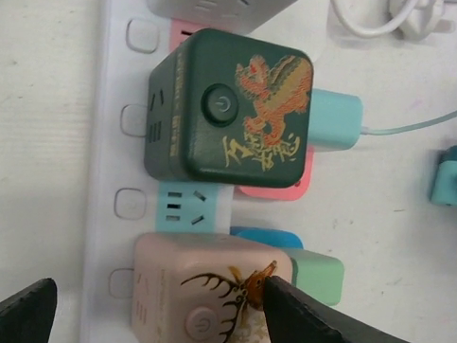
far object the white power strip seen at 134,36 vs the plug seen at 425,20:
the plug
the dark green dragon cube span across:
7.3 centimeters
